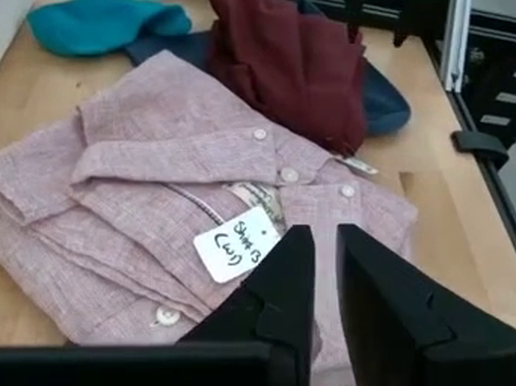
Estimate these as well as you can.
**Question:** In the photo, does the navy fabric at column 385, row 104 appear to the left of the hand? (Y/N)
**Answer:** N.

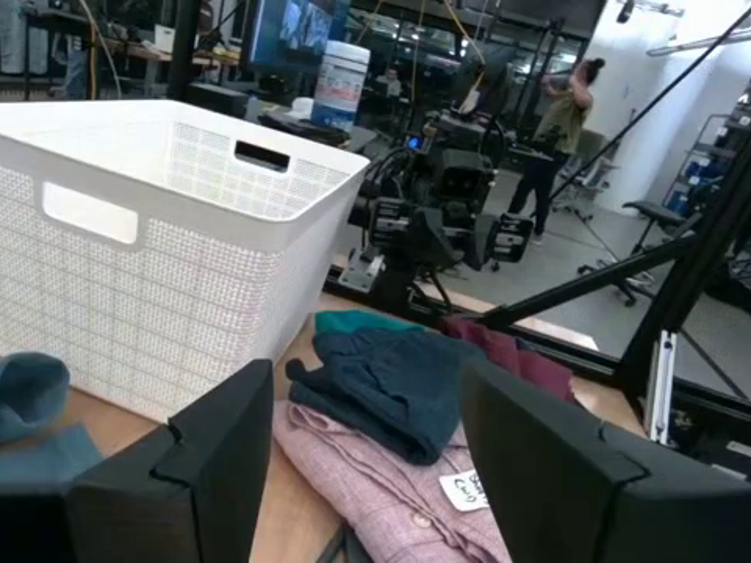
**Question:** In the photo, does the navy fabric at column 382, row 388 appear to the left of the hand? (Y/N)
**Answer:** N.

